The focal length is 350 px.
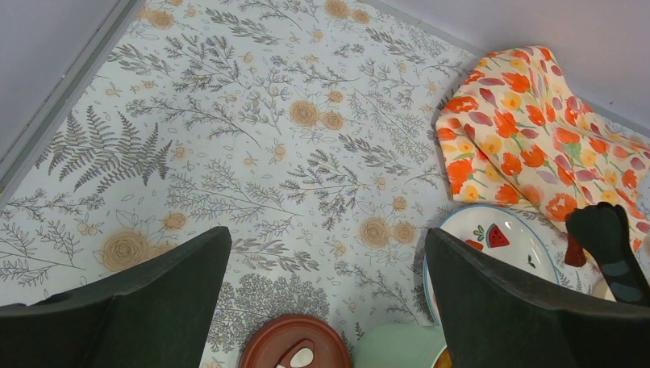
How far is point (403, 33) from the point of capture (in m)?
0.57

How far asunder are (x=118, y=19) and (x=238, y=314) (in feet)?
1.29

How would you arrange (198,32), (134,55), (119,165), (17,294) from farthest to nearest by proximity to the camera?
(198,32), (134,55), (119,165), (17,294)

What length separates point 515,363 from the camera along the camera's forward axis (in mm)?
76

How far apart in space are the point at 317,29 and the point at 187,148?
266 millimetres

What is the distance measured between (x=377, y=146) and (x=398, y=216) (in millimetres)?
101

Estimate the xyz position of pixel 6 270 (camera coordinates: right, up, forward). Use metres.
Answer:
(-0.296, -0.081, 0.326)

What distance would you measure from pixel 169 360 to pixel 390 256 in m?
0.36

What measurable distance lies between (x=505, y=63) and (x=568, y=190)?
0.698ft

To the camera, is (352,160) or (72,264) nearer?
(72,264)

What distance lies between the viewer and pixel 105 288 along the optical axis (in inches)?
3.23

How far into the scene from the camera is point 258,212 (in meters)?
0.41

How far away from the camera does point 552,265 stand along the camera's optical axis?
1.518 feet

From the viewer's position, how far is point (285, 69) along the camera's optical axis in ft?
1.58

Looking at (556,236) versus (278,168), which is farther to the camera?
(556,236)

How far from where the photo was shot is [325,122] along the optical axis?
47.0 centimetres

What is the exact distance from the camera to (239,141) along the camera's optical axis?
429 mm

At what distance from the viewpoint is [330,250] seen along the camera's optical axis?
412mm

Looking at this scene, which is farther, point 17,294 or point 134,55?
point 134,55

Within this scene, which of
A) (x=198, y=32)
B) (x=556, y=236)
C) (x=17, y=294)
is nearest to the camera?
(x=17, y=294)

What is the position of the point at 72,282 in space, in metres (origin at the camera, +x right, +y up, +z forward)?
(-0.244, -0.095, 0.335)

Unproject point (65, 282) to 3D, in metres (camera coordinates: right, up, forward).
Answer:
(-0.249, -0.095, 0.334)

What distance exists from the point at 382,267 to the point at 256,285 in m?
0.15
